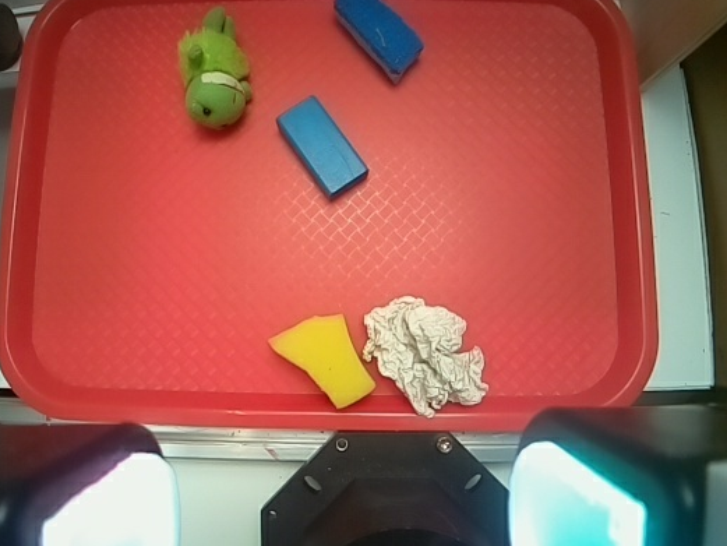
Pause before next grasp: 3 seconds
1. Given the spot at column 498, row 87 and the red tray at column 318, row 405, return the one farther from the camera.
The spot at column 498, row 87.
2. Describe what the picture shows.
A red tray holds a green plush toy, two blue items, a yellow piece of what looks like foam and a crumpled piece of white paper, with parts of a gripper at the bottom edge.
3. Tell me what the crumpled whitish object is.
It looks like a crumpled piece of paper.
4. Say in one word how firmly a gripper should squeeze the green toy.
Gently
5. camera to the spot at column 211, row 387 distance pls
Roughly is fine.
Roughly 28 cm.
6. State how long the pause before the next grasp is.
The pause before the next grasp is 3 seconds.
